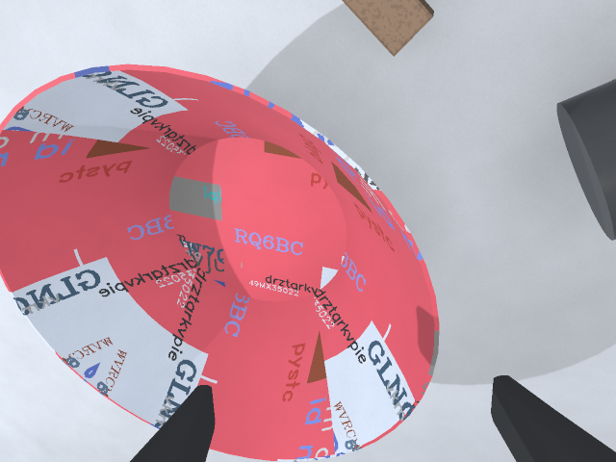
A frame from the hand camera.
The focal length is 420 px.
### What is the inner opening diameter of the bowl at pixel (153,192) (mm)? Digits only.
165

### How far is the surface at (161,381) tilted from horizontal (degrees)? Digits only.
60

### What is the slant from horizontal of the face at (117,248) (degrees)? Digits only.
56

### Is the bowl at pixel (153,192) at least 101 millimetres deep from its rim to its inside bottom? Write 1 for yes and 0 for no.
0

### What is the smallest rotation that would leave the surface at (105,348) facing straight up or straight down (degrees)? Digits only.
60

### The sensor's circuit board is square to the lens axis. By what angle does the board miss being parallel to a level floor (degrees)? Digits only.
35

